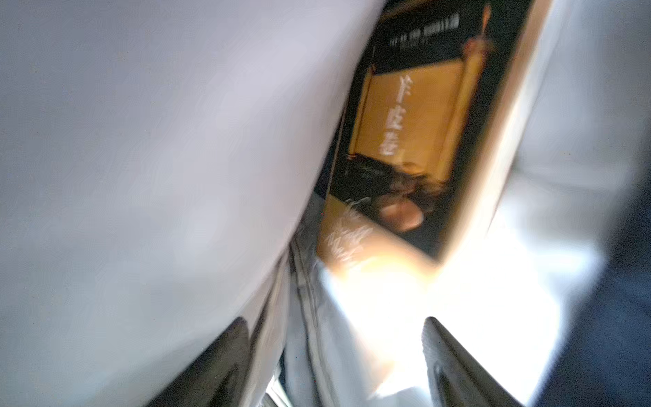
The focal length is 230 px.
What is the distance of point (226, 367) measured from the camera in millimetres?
86

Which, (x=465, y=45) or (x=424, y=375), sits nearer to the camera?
(x=465, y=45)

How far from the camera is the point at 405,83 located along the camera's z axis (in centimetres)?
13.2

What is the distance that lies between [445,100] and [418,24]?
4.8cm

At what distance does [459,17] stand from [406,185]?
0.08 meters

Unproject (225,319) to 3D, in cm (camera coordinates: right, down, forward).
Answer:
(-6.1, 6.6, 14.6)

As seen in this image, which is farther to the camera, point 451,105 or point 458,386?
point 451,105

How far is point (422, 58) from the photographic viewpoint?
0.402 feet

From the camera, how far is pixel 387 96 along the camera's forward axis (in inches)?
5.59

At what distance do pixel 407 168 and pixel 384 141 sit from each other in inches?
0.96

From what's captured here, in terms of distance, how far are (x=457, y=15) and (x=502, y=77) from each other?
40 mm

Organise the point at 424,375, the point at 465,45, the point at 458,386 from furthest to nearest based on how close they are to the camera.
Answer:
the point at 424,375 > the point at 465,45 > the point at 458,386

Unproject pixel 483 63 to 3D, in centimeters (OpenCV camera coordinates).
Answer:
(6.8, -5.6, 9.6)

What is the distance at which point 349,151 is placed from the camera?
0.17m

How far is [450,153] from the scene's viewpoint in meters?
0.11

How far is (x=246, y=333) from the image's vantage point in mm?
101

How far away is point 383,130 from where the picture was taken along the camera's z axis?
0.14m
